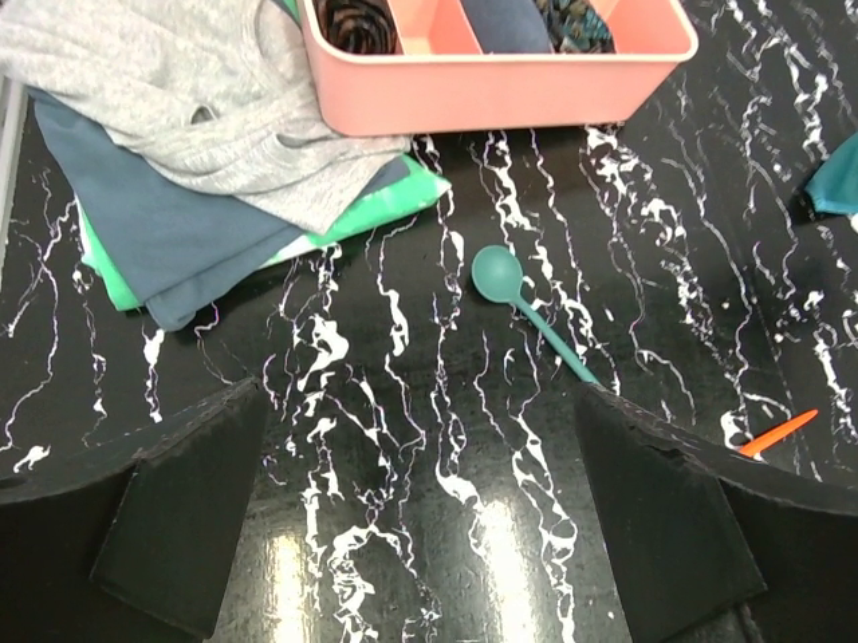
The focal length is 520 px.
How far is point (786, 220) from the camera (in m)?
0.463
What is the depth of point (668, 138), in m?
0.482
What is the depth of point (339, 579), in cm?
33.5
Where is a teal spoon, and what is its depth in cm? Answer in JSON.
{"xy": [496, 271], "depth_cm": 40.5}
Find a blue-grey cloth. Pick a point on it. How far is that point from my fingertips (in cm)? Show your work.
Where the fingertips would meet: at (424, 394), depth ≈ 14.9 cm
Blue-grey cloth: at (507, 26), depth ≈ 38.7 cm
Ahead = object depth - fingertip depth = 38.7 - 14.9 = 23.8 cm
Right of the fingertips ≈ 5.9 cm
Down from the fingertips ≈ -24.4 cm
Straight-line distance = √(ahead² + right² + down²) = √(23.8² + 5.9² + (-24.4)²) = 34.6 cm
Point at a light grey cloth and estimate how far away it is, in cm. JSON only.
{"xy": [197, 86], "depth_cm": 40.0}
